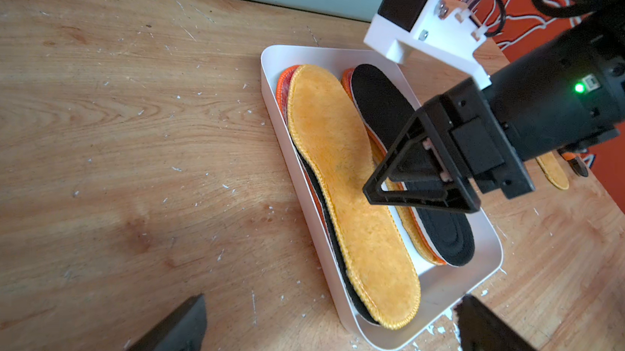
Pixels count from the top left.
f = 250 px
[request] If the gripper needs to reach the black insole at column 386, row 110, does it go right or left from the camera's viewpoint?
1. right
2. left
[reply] 1. right
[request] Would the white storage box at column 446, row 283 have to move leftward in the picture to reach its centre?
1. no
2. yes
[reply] 2. yes
